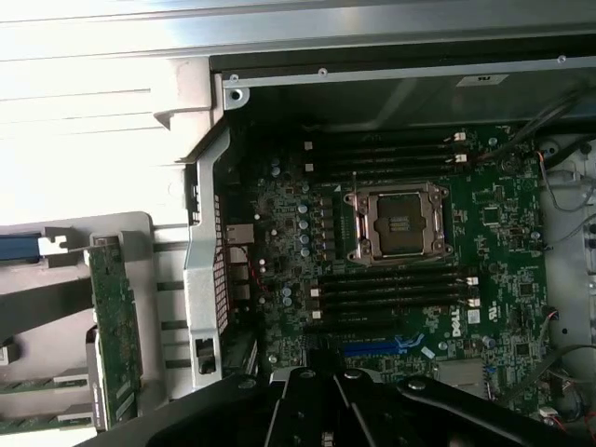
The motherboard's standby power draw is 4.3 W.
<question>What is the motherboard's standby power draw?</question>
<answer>4.3 W</answer>
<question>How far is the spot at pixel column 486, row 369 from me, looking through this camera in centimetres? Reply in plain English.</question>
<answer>About 35.3 cm.</answer>
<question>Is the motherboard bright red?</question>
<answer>No, it's green.</answer>
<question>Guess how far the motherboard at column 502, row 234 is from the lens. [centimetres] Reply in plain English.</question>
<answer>Depth: 35.6 cm.</answer>
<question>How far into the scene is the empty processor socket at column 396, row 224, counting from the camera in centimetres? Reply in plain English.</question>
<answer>It's 35.2 cm away.</answer>
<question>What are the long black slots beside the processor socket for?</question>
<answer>Holding memory modules</answer>
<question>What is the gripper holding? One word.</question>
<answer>Nothing</answer>
